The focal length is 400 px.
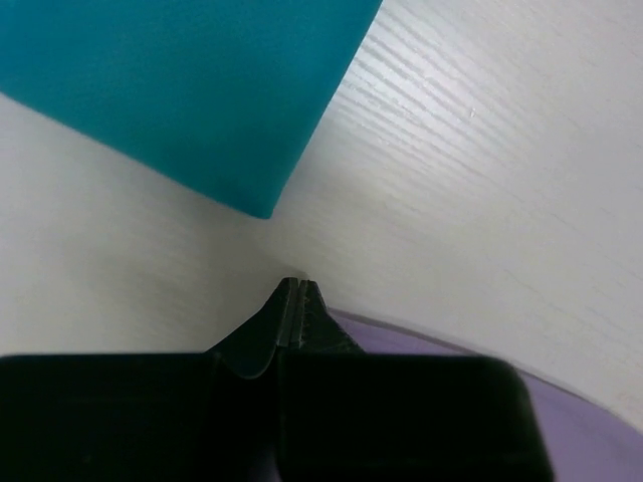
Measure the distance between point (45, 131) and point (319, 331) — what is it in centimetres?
11.6

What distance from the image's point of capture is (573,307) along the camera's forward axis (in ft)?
0.541

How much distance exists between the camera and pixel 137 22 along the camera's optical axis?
0.343ft

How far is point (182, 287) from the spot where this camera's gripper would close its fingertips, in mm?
46

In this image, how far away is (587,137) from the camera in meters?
0.142

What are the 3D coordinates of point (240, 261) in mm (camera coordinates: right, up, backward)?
(-28, -6, -151)

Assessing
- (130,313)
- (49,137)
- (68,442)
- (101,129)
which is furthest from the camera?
(130,313)

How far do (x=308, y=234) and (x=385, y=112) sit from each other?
0.051 metres

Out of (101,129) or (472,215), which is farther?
(472,215)

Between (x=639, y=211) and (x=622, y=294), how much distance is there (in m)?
0.036

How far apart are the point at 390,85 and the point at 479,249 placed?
71 mm

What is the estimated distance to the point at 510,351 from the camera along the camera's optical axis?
170 mm

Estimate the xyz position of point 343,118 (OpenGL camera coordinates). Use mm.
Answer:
(10, 43, -136)

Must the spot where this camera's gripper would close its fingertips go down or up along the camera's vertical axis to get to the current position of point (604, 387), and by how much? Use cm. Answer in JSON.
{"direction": "down", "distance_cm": 4.9}

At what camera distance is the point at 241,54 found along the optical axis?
0.109 meters

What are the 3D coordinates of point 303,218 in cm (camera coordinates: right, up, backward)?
(-0.4, 1.0, -14.6)

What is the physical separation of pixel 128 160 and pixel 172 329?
6.8 centimetres

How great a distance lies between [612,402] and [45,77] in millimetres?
256

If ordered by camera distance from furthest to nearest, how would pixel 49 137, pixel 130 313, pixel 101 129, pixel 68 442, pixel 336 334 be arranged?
pixel 130 313
pixel 49 137
pixel 101 129
pixel 336 334
pixel 68 442

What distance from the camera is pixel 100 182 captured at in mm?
138

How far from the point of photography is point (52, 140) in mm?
133

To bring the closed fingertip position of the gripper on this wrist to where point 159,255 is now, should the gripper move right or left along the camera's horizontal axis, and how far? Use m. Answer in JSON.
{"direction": "left", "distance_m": 0.053}

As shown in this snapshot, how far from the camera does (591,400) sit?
0.181 metres

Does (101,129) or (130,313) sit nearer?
(101,129)

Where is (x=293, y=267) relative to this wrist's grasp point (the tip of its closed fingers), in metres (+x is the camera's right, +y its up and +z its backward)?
(-0.002, 0.008, -0.003)

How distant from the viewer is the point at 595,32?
0.131 m

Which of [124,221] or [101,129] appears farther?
[124,221]
